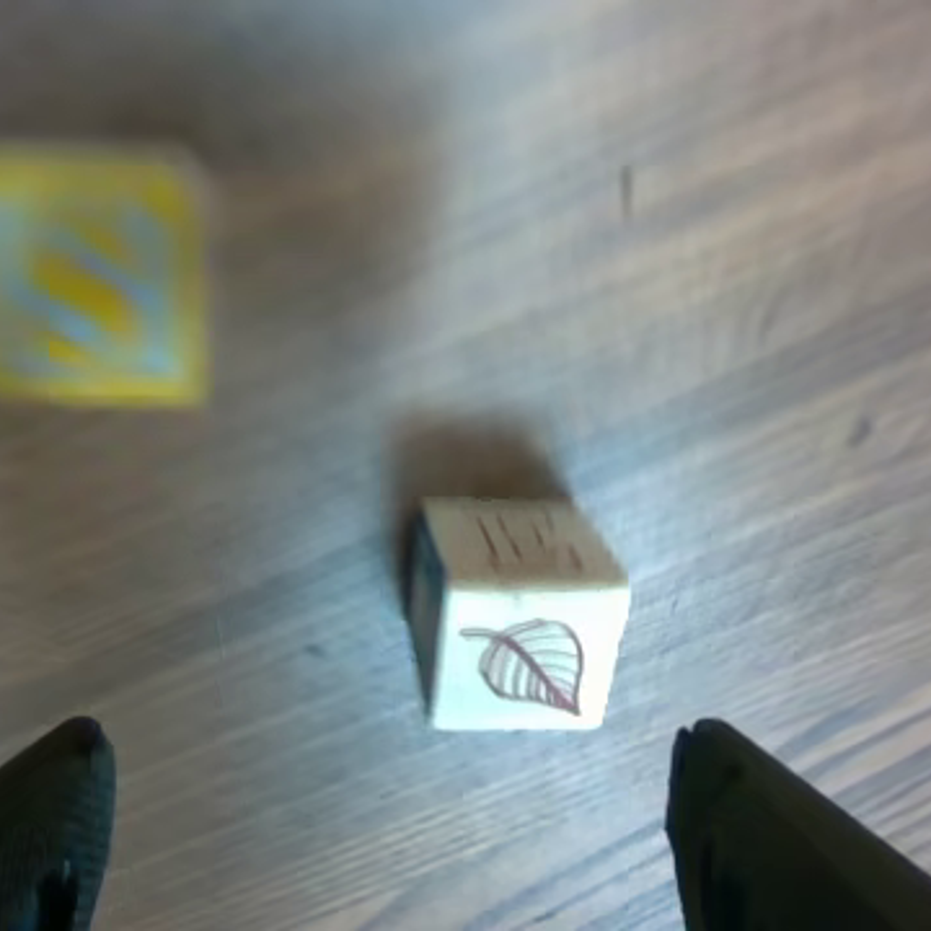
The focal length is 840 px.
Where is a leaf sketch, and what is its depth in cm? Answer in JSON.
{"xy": [531, 655], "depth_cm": 13.5}
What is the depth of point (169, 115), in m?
0.126
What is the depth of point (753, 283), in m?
0.145
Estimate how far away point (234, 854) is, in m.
0.189
